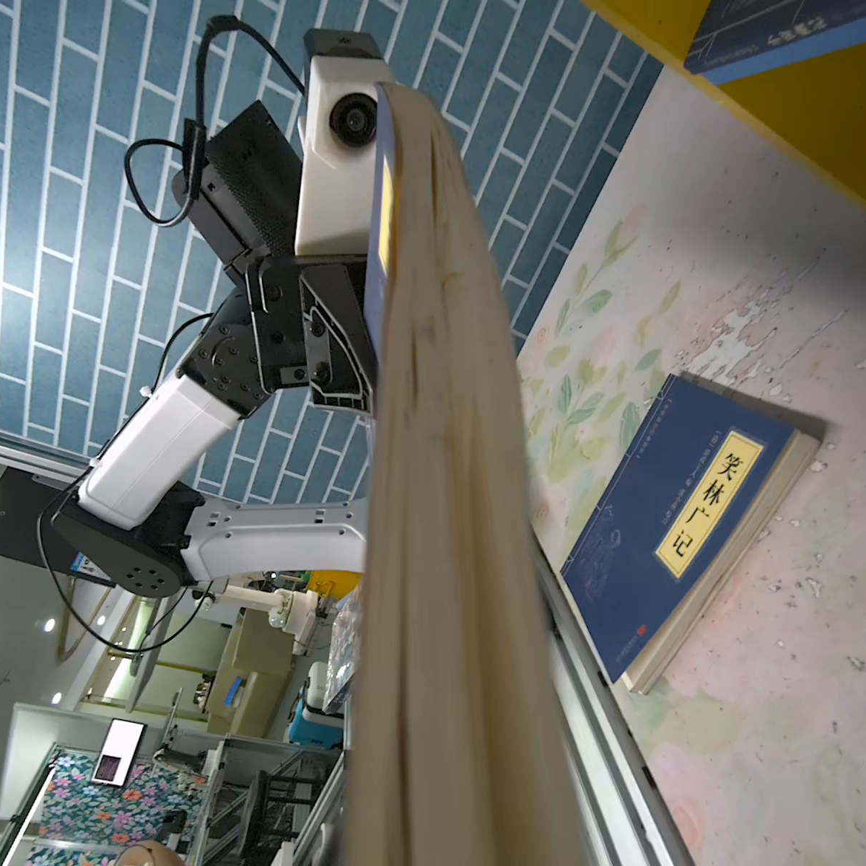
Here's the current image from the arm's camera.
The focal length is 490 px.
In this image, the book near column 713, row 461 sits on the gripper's right.
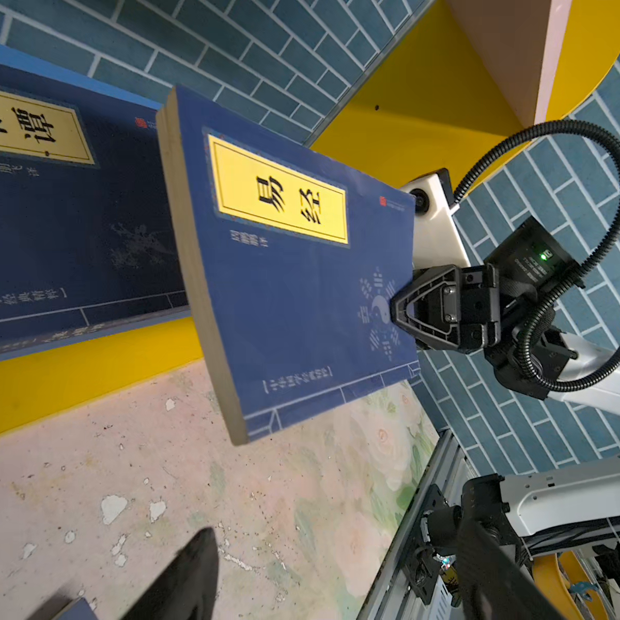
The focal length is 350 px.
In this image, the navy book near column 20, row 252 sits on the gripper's left.
